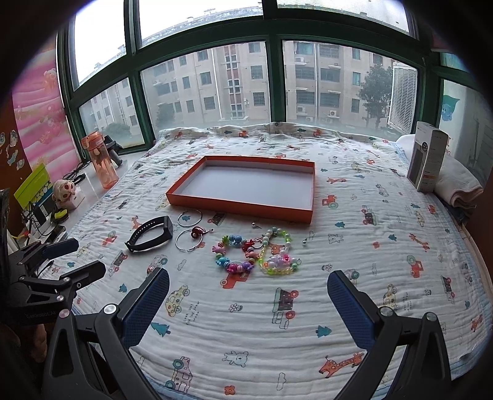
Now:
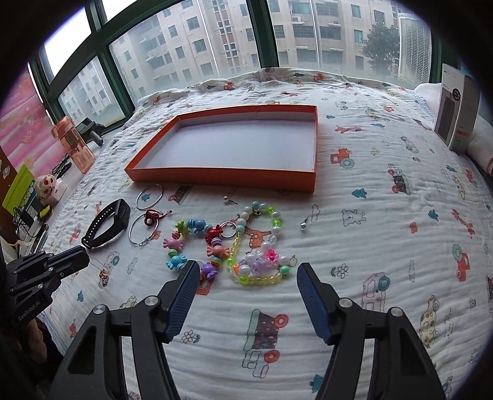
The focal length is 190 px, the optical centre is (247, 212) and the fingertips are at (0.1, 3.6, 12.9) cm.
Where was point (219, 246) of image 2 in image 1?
[253, 252]
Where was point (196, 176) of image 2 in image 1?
[229, 207]
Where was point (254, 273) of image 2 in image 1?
[277, 267]
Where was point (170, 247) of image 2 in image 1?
[217, 252]
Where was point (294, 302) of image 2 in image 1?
[301, 283]
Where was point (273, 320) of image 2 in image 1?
[289, 294]
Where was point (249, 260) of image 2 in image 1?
[273, 260]
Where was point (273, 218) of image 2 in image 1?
[285, 237]
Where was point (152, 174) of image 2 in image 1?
[191, 201]
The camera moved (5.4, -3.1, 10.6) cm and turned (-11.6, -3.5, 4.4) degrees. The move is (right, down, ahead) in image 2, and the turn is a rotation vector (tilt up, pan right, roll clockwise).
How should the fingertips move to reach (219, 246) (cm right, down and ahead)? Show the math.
Match in image 1: (253, 252)
Lens distortion: small
Corrected for the turn = (253, 252) rotated by (11.6, 3.5, -4.4) degrees = (266, 212)
Disparity in x = 266 - 219 = 47 px
Pixels from centre = 266 - 247 = 19 px
Depth = (focal length × move right - pixels from centre × move ahead) / disparity = (190 × 5.4 - 19 × 10.6) / 47 = (1026 - 201.4) / 47 = 824.6 / 47 = 17.5 cm
Right of the camera = (x - centre x) × depth / focal length = (219 - 247) × 17.5 / 190 = -2.6 cm
Down from the camera = (y - centre y) × depth / focal length = (246 - 212) × 17.5 / 190 = 3.1 cm
From the fingertips = (right, down, depth) - fingertips = (-2.6, 3.1, 17.5) - (0.1, 3.6, 12.9) = (-2.7, -0.5, 4.6) cm
If I closed now, would that point be between the fingertips? no
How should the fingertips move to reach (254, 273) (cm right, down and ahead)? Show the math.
Match in image 1: (277, 267)
Lens distortion: small
Corrected for the turn = (277, 267) rotated by (11.6, 3.5, -4.4) degrees = (290, 225)
Disparity in y = 225 - 273 = -48 px
Pixels from centre = 225 - 212 = 13 px
Depth = (focal length × move down - pixels from centre × move ahead) / disparity = (190 × (-3.1) - 13 × 10.6) / (-48) = (-589 - 137.8) / (-48) = -726.8 / (-48) = 15.1 cm
Right of the camera ≈ 0.6 cm
Down from the camera ≈ 5.0 cm
From the fingertips = (right, down, depth) - fingertips = (0.6, 5.0, 15.1) - (0.1, 3.6, 12.9) = (0.5, 1.4, 2.2) cm
If I closed now, would that point be between the fingertips? no
